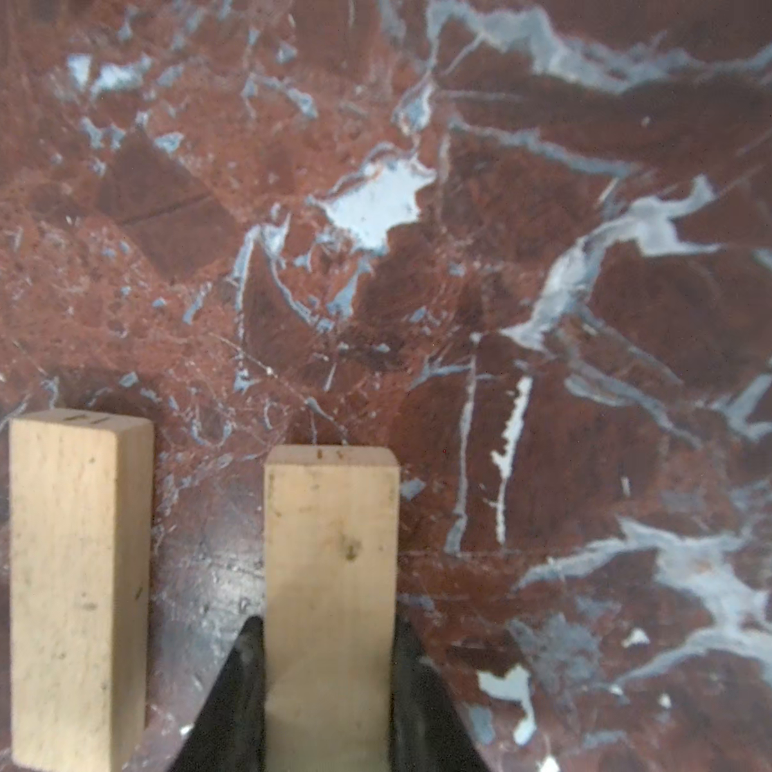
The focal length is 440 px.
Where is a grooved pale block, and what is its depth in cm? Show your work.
Pixel: (331, 489)
Edges: (266, 608), (394, 608)
Span in the image = 394 - 266 = 128 px
Actual span ≈ 2.4 cm
Distance = focal length × actual span / span in the image = 440 × 2.4 / 128 = 8.2 cm
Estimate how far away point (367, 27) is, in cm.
8.6
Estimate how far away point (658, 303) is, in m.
0.083
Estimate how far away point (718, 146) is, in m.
0.079
